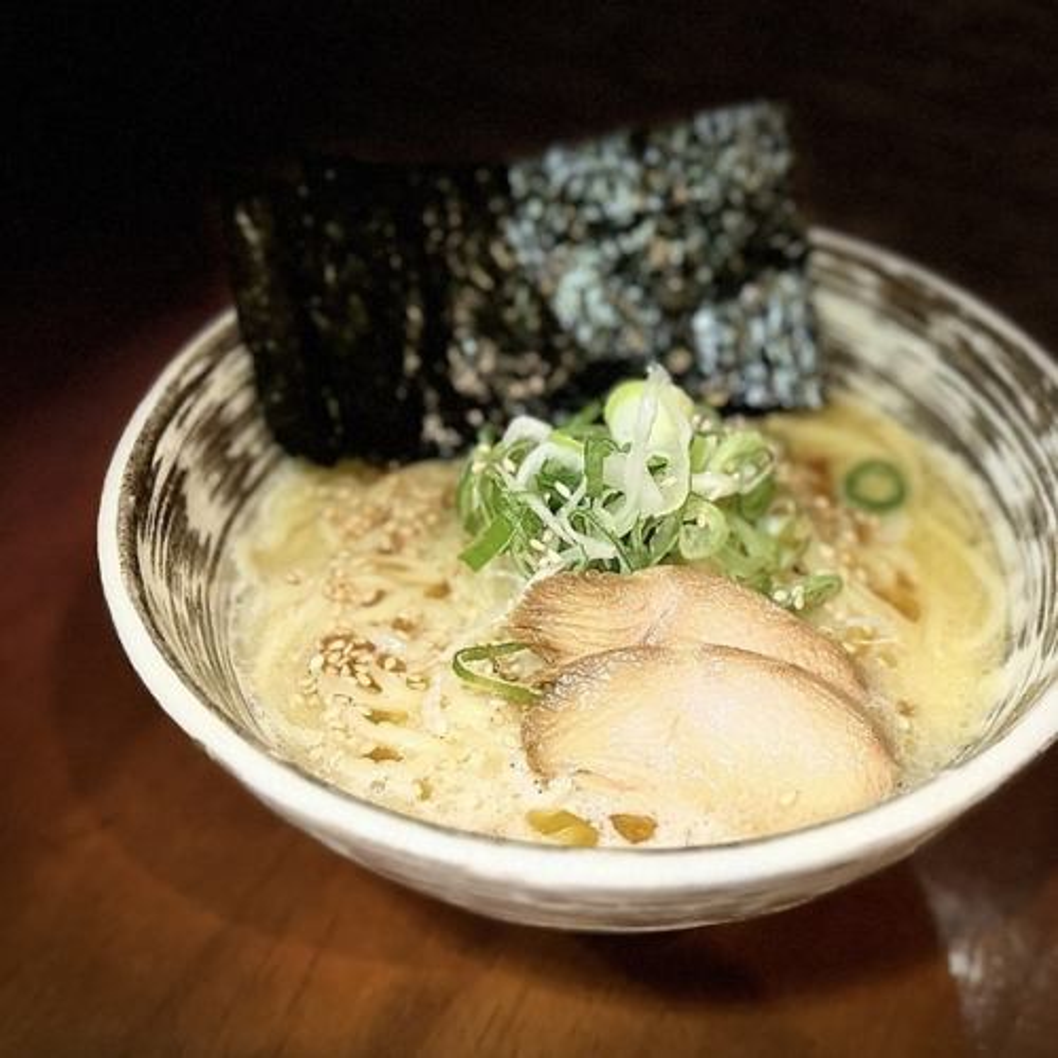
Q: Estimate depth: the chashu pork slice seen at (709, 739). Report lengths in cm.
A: 34.9 cm.
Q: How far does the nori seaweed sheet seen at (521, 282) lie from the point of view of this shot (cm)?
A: 45.5 cm.
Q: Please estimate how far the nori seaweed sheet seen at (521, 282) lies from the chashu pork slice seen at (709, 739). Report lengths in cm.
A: 14.5 cm.
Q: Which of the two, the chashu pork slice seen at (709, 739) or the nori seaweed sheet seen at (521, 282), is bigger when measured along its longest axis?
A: The nori seaweed sheet.
